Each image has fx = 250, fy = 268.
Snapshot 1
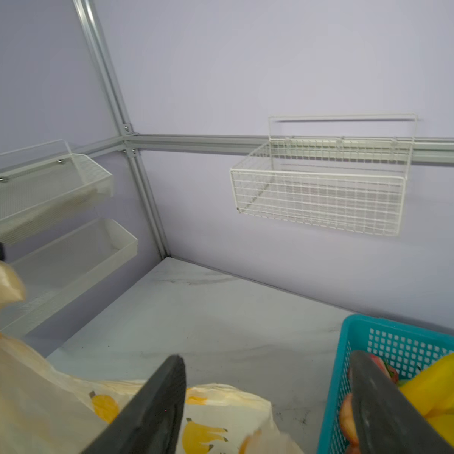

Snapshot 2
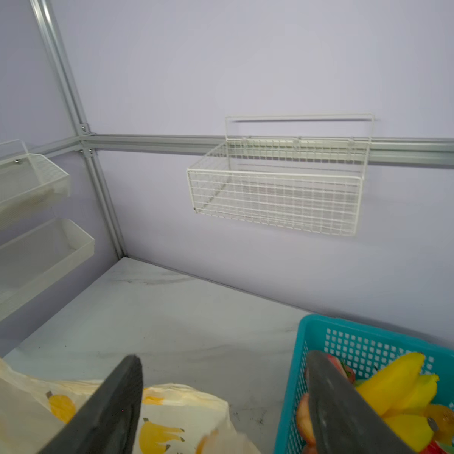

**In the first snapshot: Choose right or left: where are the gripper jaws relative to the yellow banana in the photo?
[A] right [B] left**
B

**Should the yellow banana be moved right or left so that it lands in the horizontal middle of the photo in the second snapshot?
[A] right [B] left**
B

